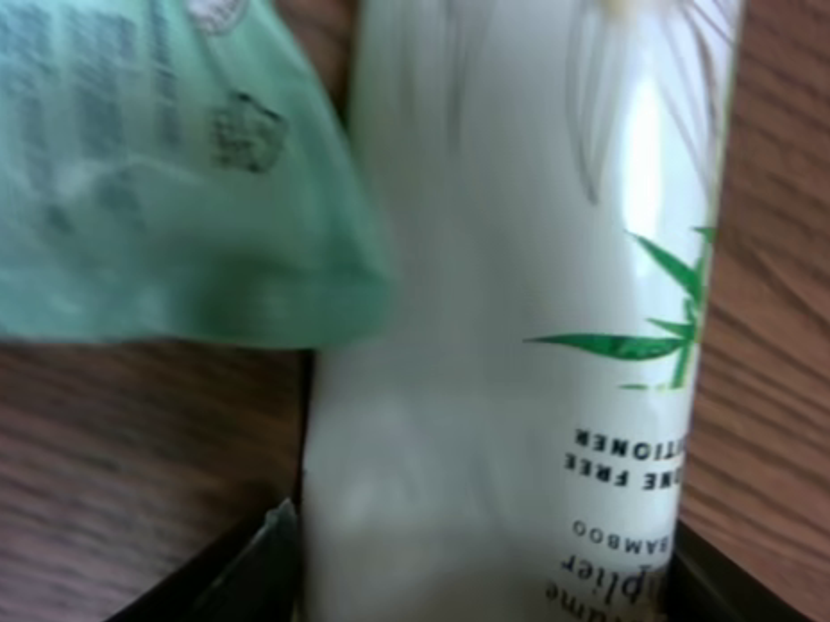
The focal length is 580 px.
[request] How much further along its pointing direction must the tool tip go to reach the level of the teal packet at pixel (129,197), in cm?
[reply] Something like 1.4cm.
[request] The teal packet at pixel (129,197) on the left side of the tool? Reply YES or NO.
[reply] YES.
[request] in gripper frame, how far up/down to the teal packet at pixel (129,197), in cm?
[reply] The up/down offset of the teal packet at pixel (129,197) from the tool axis, in gripper coordinates, is 5.2cm up.
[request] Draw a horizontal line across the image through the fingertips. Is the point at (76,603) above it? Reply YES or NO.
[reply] NO.
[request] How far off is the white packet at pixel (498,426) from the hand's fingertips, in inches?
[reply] The fingertips are 1.0in from the white packet at pixel (498,426).
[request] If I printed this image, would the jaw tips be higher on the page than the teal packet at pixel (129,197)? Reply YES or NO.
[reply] NO.
